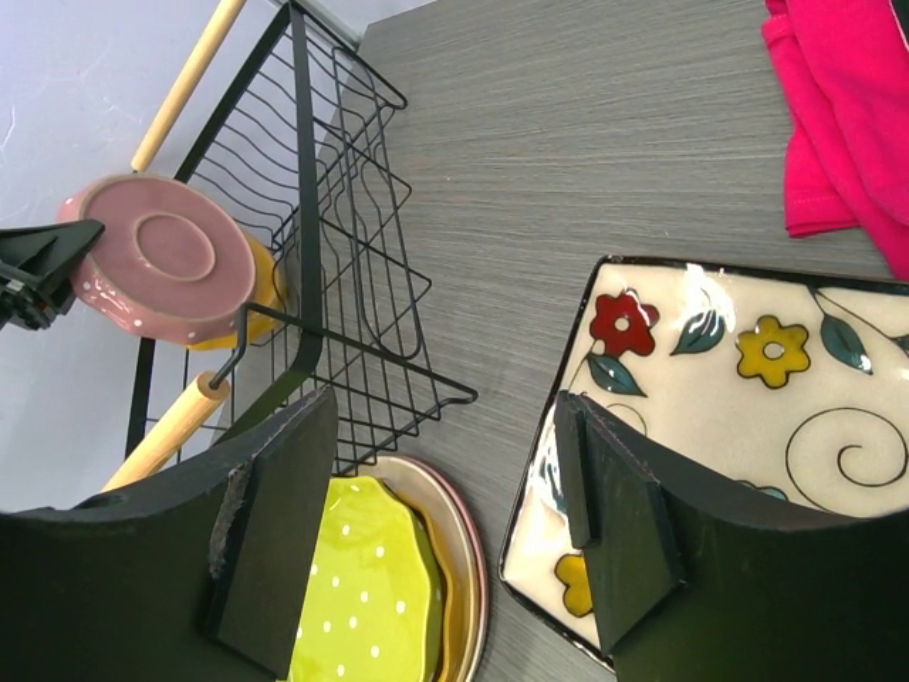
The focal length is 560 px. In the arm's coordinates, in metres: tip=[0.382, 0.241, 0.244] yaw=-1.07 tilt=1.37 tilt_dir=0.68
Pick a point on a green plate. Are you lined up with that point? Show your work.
Green plate: at (371, 624)
Where the gripper would land, going straight down: (720, 504)
Gap right in the picture ≈ -0.234 m
Gap up in the picture ≈ -0.066 m
Picture right, in the arm's axes = (cos(yaw), sin(yaw)) = (cos(-1.07), sin(-1.07)) = (0.480, -0.877)
Picture up, in the arm's axes = (-sin(yaw), cos(yaw)) = (0.877, 0.480)
Move = gap right * picture right + gap up * picture up = -0.234 * (0.480, -0.877) + (-0.066) * (0.877, 0.480) = (-0.170, 0.174) m
New position = tip + move = (0.382, 0.241) + (-0.170, 0.174) = (0.212, 0.415) m
Length of the move = sqrt((-0.170)^2 + 0.174^2) = 0.243 m
Lined up (within 0.02 m)? 0.243 >= 0.02, so no
